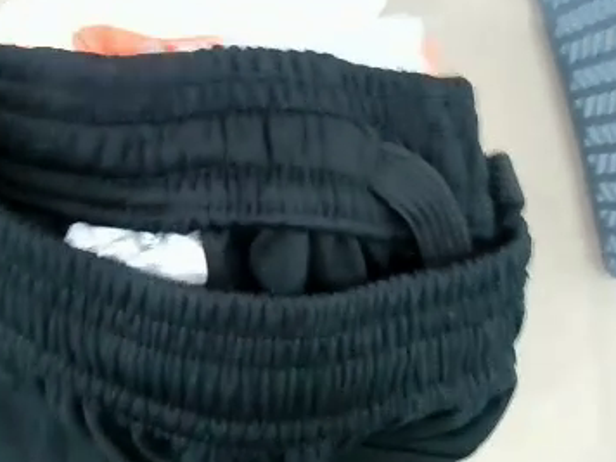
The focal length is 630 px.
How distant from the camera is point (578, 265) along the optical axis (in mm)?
379

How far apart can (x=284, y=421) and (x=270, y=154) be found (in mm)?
48

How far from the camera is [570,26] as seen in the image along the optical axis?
1.116 ft

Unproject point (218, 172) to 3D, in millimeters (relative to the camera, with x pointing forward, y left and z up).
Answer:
(113, 16, 11)

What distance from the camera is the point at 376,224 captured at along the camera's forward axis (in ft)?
0.381

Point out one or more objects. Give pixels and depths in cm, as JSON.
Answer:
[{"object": "bottoms", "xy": [224, 334], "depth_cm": 10.3}]

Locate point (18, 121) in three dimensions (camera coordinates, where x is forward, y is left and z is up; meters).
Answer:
(0.113, 0.056, 0.022)

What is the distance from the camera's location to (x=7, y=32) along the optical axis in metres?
0.238

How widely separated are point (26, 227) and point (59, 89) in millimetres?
29

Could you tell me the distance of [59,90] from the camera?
11.3cm

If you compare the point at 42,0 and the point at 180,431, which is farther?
the point at 42,0

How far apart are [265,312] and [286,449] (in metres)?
0.029

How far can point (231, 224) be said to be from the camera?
4.38 inches

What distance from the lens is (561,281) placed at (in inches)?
14.82

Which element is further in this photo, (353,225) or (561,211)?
(561,211)

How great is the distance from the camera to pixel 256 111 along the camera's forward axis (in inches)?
4.49

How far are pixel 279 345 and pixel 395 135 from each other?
47mm

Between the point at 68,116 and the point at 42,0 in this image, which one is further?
the point at 42,0
